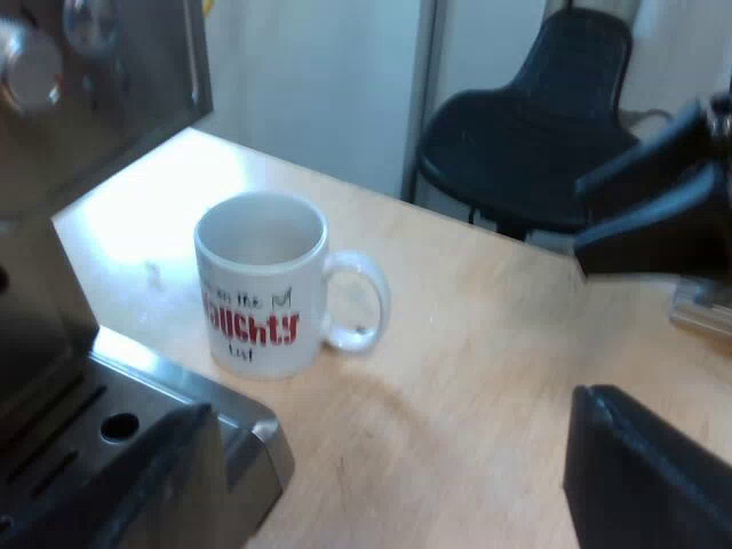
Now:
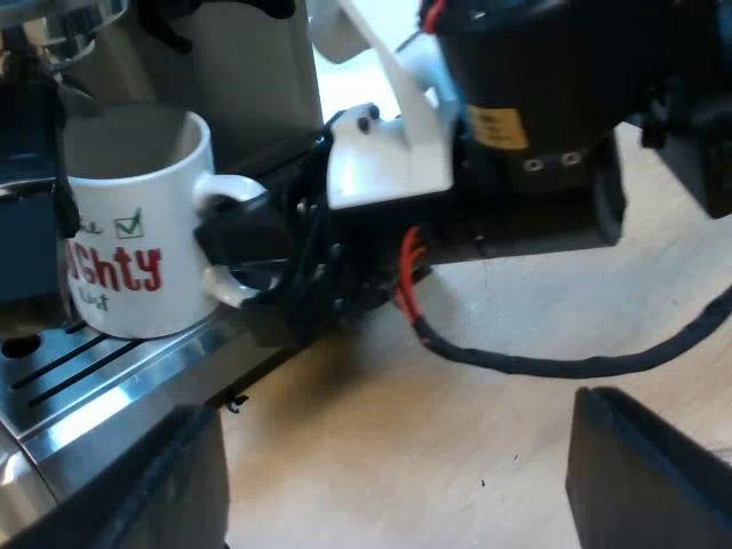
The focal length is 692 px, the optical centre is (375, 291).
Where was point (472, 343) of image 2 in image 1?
out of view
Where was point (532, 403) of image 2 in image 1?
out of view
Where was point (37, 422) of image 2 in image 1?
out of view
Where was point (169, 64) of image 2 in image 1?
out of view
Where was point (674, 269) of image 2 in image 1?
[550, 431]
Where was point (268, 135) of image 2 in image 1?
[15, 371]
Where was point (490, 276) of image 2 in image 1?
[348, 492]
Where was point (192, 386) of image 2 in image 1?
out of view
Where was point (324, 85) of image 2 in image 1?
[97, 213]
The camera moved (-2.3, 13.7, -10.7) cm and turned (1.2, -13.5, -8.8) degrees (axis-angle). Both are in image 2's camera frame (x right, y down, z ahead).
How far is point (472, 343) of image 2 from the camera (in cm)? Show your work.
In image 1: out of view, so can't triangulate
Estimated depth: about 44.3 cm
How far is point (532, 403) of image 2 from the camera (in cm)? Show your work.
In image 1: out of view, so can't triangulate
Estimated depth: about 40.9 cm
